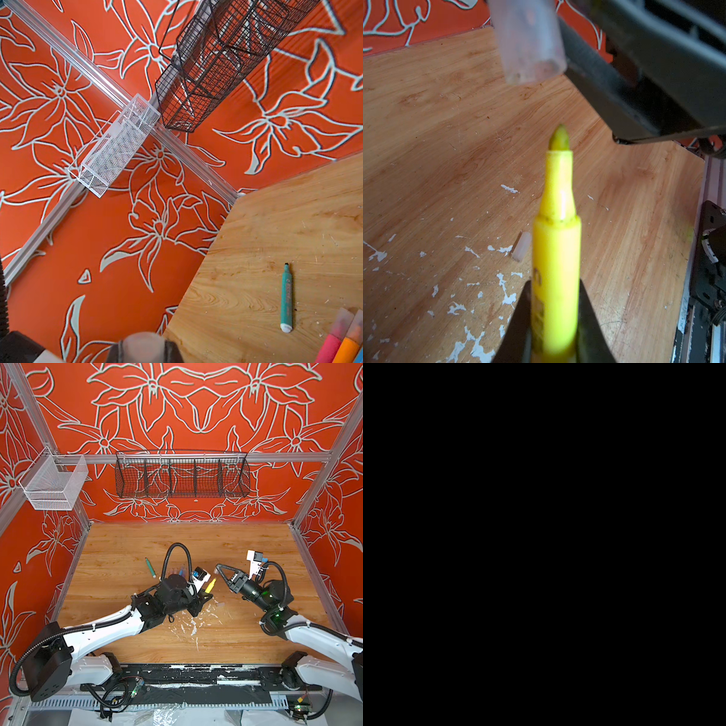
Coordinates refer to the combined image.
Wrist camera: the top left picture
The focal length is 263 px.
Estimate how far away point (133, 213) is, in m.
0.812
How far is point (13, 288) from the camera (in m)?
0.680
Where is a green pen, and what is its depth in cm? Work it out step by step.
Position in the image: (286, 298)
Opposite edges: (286, 333), (288, 263)
Size in the image = sqrt((288 - 286)^2 + (333 - 263)^2) = 70 px
True size ≈ 11.6 cm
Distance = focal length * true size / size in the image = 263 * 11.6 / 70 = 43.6 cm
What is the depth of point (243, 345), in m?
0.445
